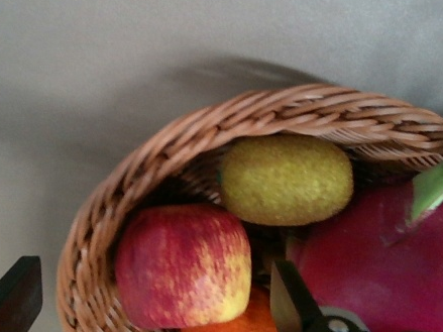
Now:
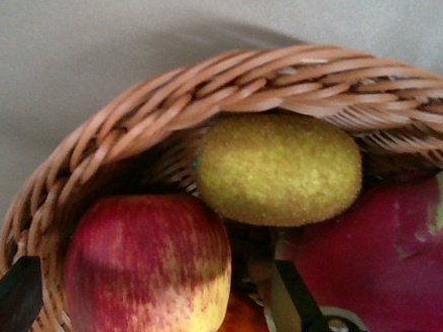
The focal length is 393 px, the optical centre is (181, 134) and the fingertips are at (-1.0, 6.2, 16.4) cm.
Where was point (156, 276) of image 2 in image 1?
[196, 269]
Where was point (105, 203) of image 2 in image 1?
[148, 214]
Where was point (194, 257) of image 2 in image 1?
[223, 254]
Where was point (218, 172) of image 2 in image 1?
[239, 185]
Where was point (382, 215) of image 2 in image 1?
[370, 213]
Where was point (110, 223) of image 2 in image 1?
[155, 230]
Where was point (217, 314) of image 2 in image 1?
[243, 298]
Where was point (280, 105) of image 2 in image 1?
[285, 128]
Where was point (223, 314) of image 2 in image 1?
[247, 298]
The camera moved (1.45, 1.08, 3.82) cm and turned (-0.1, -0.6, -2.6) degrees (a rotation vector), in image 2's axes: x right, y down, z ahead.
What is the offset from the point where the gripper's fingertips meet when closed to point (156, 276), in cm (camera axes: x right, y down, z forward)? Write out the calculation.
Match in image 1: (196, 269)
Lens distortion: small
With the camera's turn undone = (196, 269) rotated by (0.1, 0.6, 2.6) degrees = (194, 269)
Parallax in x = 194 - 156 = 38 px
Pixels from centre = 194 - 181 = 13 px
Depth = (focal length * move right - pixels from centre * move ahead) / parallax = (393 * 1.45 - 13 * 3.82) / 38 = (569.85 - 49.66) / 38 = 520.19 / 38 = 13.7 cm
Right of the camera = (x - centre x) * depth / focal length = (156 - 181) * 13.7 / 393 = -0.9 cm
Down from the camera = (y - centre y) * depth / focal length = (276 - 134) * 13.7 / 393 = 5.0 cm
From the fingertips = (right, down, depth) - fingertips = (-0.9, 5.0, 13.7) - (-1.0, 6.2, 16.4) = (0.1, -1.2, -2.7) cm
Would closing now pinch that exact spot? maybe
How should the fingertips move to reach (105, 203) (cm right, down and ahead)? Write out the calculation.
Match in image 1: (148, 214)
Lens distortion: small
With the camera's turn undone = (148, 214) rotated by (0.1, 0.6, 2.6) degrees = (149, 212)
Parallax in x = 149 - 105 = 44 px
Pixels from centre = 149 - 181 = -32 px
Depth = (focal length * move right - pixels from centre * move ahead) / parallax = (393 * 1.45 - (-32) * 3.82) / 44 = (569.85 - (-122.24)) / 44 = 692.09 / 44 = 15.7 cm
Right of the camera = (x - centre x) * depth / focal length = (105 - 181) * 15.7 / 393 = -3.0 cm
Down from the camera = (y - centre y) * depth / focal length = (203 - 134) * 15.7 / 393 = 2.8 cm
From the fingertips = (right, down, depth) - fingertips = (-3.0, 2.8, 15.7) - (-1.0, 6.2, 16.4) = (-2.0, -3.4, -0.7) cm
Would closing now pinch that exact spot? no
